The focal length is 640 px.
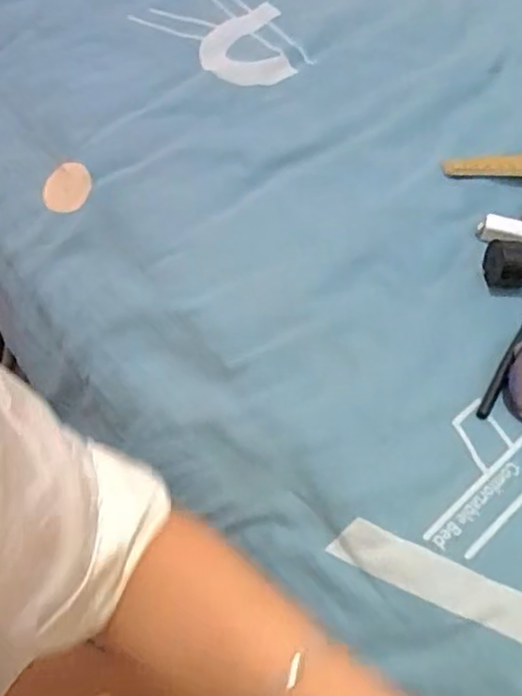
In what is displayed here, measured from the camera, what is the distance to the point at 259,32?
2.021 feet

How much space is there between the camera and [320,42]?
615 millimetres

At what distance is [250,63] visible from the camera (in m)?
0.590

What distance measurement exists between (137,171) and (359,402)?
26.3 centimetres

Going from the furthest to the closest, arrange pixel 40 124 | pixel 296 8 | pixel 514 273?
1. pixel 296 8
2. pixel 40 124
3. pixel 514 273

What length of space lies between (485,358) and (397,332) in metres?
0.061

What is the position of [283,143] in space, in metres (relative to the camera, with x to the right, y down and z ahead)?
(0.018, -0.176, 0.539)

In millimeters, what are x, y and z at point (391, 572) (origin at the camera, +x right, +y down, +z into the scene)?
(73, 127, 392)

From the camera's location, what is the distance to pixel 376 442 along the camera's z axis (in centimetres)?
41.7

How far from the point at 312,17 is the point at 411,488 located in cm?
48.1

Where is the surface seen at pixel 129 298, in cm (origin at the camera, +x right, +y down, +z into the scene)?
(-10.1, -3.9, 48.3)

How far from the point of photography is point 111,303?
484 mm

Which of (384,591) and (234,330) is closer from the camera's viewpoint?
(384,591)

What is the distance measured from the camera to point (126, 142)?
52.9 centimetres

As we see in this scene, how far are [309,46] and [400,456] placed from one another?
416mm

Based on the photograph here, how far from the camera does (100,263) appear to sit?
49.7cm

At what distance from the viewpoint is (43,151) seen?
540 mm

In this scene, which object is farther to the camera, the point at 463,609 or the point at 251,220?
the point at 251,220

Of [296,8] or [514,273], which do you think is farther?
[296,8]

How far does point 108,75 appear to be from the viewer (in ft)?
1.873

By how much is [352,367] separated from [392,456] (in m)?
0.062

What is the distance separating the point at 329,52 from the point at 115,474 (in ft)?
1.537

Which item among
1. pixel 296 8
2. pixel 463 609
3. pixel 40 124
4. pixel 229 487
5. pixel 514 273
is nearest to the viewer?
pixel 463 609
